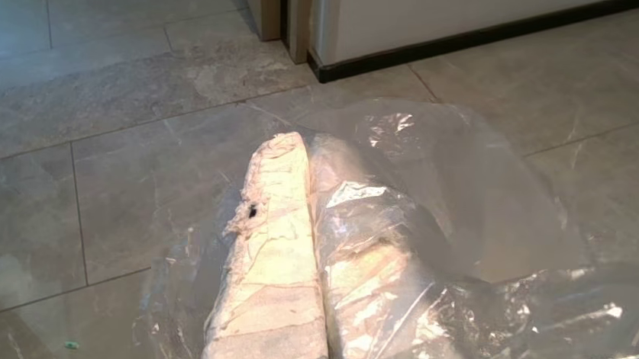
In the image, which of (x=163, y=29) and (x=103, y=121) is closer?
(x=103, y=121)

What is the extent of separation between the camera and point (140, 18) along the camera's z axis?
133.4 cm

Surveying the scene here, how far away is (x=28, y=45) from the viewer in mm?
1230

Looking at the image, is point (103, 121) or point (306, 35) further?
point (306, 35)

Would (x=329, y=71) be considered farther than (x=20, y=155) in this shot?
Yes

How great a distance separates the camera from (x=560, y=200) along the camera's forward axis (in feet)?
3.293

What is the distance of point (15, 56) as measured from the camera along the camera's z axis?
119.8cm

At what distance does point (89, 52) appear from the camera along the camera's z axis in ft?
4.011

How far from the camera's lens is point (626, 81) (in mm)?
1262

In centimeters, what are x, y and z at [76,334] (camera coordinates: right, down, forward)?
(-39.2, 25.0, 75.0)

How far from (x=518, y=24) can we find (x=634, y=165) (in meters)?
0.467

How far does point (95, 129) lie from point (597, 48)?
1.261m

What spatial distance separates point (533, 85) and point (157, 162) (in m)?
0.891

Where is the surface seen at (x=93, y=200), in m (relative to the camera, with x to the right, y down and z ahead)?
(-0.445, 0.041, 0.922)

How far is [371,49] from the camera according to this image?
3.896ft

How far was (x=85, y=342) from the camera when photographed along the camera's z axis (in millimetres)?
745

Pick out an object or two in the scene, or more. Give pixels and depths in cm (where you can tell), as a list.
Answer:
- hallway floor (1, 230): 86.1 cm
- trash bag (459, 222)

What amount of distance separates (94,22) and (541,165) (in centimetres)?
118.2
